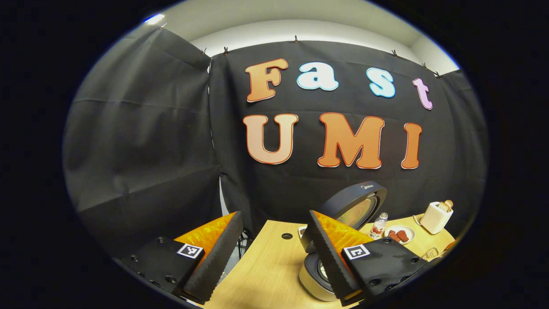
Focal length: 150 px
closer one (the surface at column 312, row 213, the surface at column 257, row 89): The surface at column 312, row 213
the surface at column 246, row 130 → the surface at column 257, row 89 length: 307 mm
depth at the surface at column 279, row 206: 867 mm
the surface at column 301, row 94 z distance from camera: 727 mm
